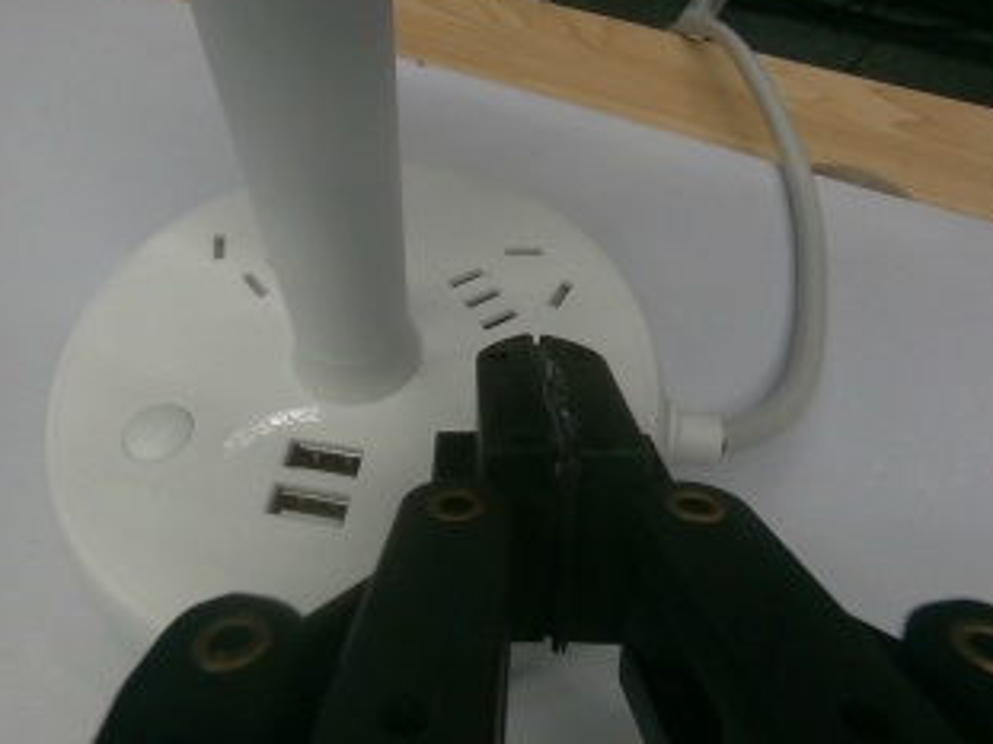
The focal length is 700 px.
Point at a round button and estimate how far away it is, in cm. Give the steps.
Position in the image: (154, 435)
Opposite edges: (122, 444), (192, 421)
Apparent size = √((192 − 122)² + (444 − 421)²) = 74 px
Real size ≈ 1.2 cm
Distance = focal length × real size / apparent size = 700 × 1.2 / 74 = 11.4 cm
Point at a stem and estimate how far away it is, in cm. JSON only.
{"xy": [308, 170], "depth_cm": 8.9}
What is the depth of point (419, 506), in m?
0.074
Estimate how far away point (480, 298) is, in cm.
14.0
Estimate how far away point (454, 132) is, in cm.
22.1
